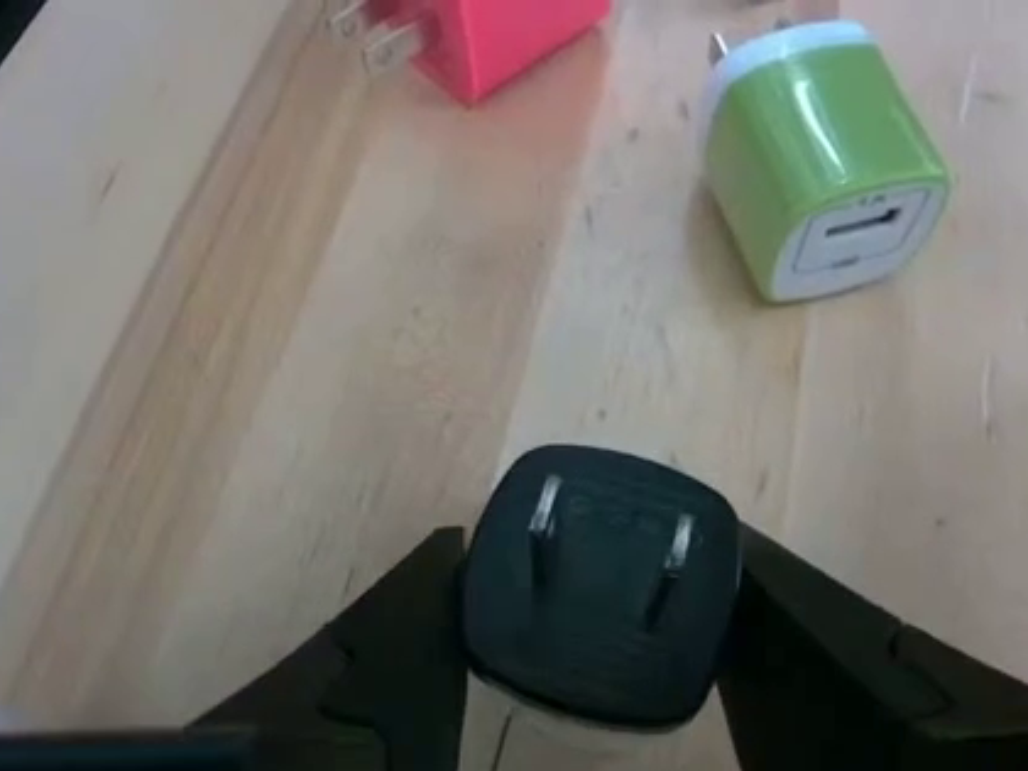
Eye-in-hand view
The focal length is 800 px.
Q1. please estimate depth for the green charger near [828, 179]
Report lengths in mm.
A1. 120 millimetres

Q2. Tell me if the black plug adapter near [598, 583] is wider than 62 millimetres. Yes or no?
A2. no

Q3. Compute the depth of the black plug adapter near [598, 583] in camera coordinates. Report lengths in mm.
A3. 86 millimetres

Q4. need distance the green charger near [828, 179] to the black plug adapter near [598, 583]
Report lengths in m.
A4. 0.075 metres

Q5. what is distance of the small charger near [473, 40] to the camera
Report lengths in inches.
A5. 6.0 inches

